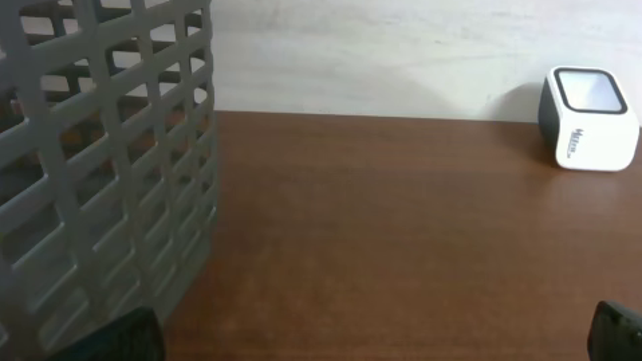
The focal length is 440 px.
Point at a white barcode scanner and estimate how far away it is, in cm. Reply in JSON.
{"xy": [587, 120], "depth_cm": 48.5}
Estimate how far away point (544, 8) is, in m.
0.55
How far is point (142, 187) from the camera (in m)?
0.26
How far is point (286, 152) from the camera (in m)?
0.53
